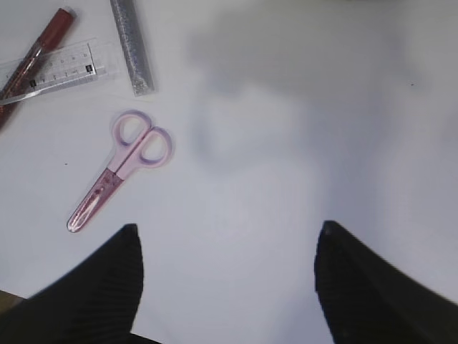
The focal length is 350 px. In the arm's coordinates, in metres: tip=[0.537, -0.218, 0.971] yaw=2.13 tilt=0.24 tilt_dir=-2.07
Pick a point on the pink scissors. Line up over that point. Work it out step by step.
Pink scissors: pixel (127, 159)
Spot straight below the gripper: (248, 143)
Offset right in the image: about -0.103 m
Offset up in the image: about -0.015 m
Image right, in the arm's axes = (cos(yaw), sin(yaw)) = (cos(2.13), sin(2.13)) = (-0.531, 0.848)
Image up, in the arm's axes = (-sin(yaw), cos(yaw)) = (-0.848, -0.531)
Move = offset right * image right + offset up * image up = -0.103 * (-0.531, 0.848) + (-0.015) * (-0.848, -0.531) = (0.067, -0.079) m
New position = tip + move = (0.537, -0.218) + (0.067, -0.079) = (0.604, -0.297) m
Length of the move = sqrt(0.067^2 + (-0.079)^2) = 0.104 m
Lined up before the move (within 0.02 m)? 0.104 >= 0.02, so no
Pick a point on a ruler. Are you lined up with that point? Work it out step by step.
Ruler: pixel (80, 64)
Spot straight below the gripper: (248, 143)
Offset right in the image: about -0.135 m
Offset up in the image: about 0.063 m
Image right, in the arm's axes = (cos(yaw), sin(yaw)) = (cos(2.13), sin(2.13)) = (-0.531, 0.848)
Image up, in the arm's axes = (-sin(yaw), cos(yaw)) = (-0.848, -0.531)
Move = offset right * image right + offset up * image up = -0.135 * (-0.531, 0.848) + 0.063 * (-0.848, -0.531) = (0.018, -0.148) m
New position = tip + move = (0.537, -0.218) + (0.018, -0.148) = (0.555, -0.366) m
Length of the move = sqrt(0.018^2 + (-0.148)^2) = 0.149 m
Lined up (within 0.02 m)? 0.149 >= 0.02, so no
